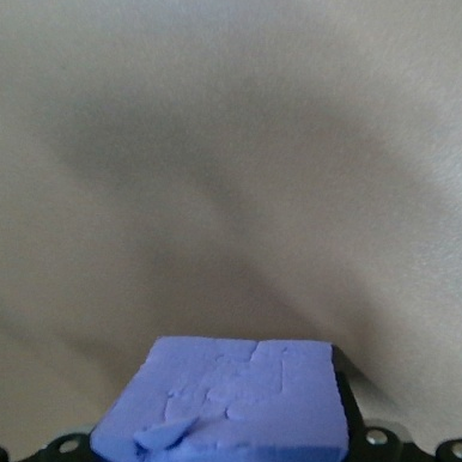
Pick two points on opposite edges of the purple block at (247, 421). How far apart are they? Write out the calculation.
Actual span ≈ 6.1 cm
Edge pixels: (101, 421), (345, 421)
Apparent span = 345 - 101 = 244 px
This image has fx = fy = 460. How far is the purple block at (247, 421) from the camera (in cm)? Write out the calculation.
Distance = focal length · actual span / apparent span = 460 · 6.1 / 244 = 11.5 cm
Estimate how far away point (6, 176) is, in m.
0.171
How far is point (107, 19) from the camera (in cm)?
15.6
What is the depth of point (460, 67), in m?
0.140
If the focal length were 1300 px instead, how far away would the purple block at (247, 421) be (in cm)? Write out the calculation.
Distance = focal length · actual span / apparent span = 1300 · 6.1 / 244 = 32.5 cm
